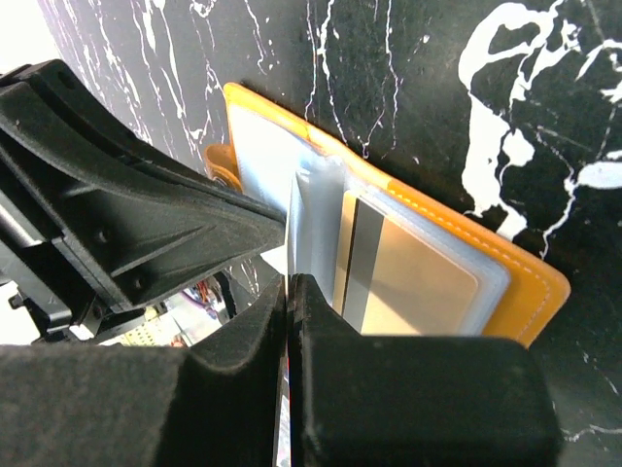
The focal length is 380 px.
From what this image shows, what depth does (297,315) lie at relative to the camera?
0.320 ft

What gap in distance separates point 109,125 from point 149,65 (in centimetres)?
11.8

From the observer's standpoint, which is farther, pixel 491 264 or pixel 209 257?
pixel 209 257

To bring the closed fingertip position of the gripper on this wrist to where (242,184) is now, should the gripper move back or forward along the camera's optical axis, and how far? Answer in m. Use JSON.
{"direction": "forward", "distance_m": 0.044}

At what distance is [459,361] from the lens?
0.109ft

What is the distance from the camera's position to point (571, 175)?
8.4 centimetres

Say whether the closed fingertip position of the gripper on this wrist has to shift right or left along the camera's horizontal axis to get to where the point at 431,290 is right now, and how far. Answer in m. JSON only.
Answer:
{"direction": "right", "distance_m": 0.046}

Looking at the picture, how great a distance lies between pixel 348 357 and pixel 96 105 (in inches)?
6.74

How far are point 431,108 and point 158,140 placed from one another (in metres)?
0.266

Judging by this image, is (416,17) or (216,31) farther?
(216,31)

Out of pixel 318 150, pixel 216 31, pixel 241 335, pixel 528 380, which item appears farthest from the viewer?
pixel 216 31

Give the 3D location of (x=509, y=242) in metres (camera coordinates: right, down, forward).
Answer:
(0.054, 0.002, 0.104)

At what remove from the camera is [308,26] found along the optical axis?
4.94 inches

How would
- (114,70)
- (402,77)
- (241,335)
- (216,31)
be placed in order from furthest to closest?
1. (114,70)
2. (216,31)
3. (402,77)
4. (241,335)

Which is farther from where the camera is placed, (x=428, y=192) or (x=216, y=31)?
(x=216, y=31)

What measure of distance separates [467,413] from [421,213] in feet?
0.298

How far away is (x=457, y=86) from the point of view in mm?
95

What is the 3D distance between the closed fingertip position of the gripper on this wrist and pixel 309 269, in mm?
19

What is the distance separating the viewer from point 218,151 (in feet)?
0.663

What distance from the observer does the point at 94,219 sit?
0.516 feet

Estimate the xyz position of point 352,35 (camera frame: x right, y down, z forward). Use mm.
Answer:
(12, -60, 113)

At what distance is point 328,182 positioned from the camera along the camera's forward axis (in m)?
0.139

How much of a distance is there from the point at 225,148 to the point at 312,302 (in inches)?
4.95

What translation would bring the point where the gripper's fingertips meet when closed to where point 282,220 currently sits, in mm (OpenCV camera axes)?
(-6, -25, 30)

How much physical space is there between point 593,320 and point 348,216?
3.06 inches

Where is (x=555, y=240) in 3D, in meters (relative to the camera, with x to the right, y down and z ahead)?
(0.060, 0.001, 0.094)

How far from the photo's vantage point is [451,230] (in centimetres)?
11.0
